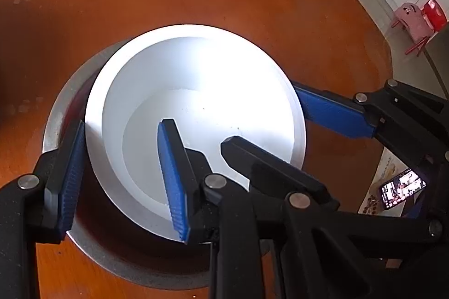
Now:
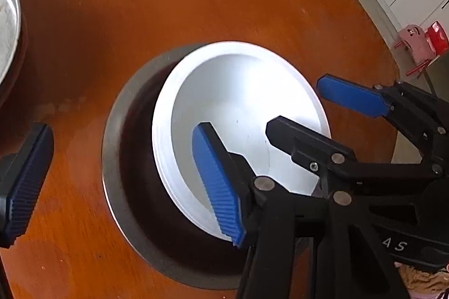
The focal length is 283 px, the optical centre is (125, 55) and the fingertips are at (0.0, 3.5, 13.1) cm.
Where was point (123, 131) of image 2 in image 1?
[62, 127]
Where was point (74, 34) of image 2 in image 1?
[33, 37]
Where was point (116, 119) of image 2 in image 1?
[57, 115]
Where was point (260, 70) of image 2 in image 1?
[215, 51]
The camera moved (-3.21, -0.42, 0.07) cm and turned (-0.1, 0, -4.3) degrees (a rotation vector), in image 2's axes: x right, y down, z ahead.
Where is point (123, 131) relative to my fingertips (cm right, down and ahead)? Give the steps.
Same point in image 1: (62, 127)
Lens distortion: small
With the camera's turn undone = (62, 127) rotated by (0.1, 0, 4.3) degrees = (57, 122)
Disparity in x = 57 - 123 = -66 px
Pixels from centre = 57 - 125 = -68 px
Depth = (focal length * move right - pixels from centre * move ahead) / disparity = (283 * (-3.21) - (-68) * 0.07) / (-66) = (-908.43 - (-4.76)) / (-66) = -903.67 / (-66) = 13.7 cm
Right of the camera = (x - centre x) * depth / focal length = (123 - 125) * 13.7 / 283 = -0.1 cm
Down from the camera = (y - centre y) * depth / focal length = (131 - 55) * 13.7 / 283 = 3.7 cm
From the fingertips = (right, down, depth) - fingertips = (-0.1, 3.7, 13.7) - (0.0, 3.5, 13.1) = (-0.1, 0.2, 0.6) cm
Would the fingertips close on that exact spot? maybe
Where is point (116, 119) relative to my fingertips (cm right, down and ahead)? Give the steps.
Same point in image 1: (57, 115)
Lens distortion: small
With the camera's turn undone = (57, 115) rotated by (0.1, 0, 4.3) degrees = (53, 109)
Disparity in x = 53 - 116 = -63 px
Pixels from centre = 53 - 125 = -72 px
Depth = (focal length * move right - pixels from centre * move ahead) / disparity = (283 * (-3.21) - (-72) * 0.07) / (-63) = (-908.43 - (-5.04)) / (-63) = -903.39 / (-63) = 14.3 cm
Right of the camera = (x - centre x) * depth / focal length = (116 - 125) * 14.3 / 283 = -0.5 cm
Down from the camera = (y - centre y) * depth / focal length = (119 - 55) * 14.3 / 283 = 3.2 cm
From the fingertips = (right, down, depth) - fingertips = (-0.5, 3.2, 14.3) - (0.0, 3.5, 13.1) = (-0.5, -0.3, 1.2) cm
Would the fingertips close on that exact spot? maybe
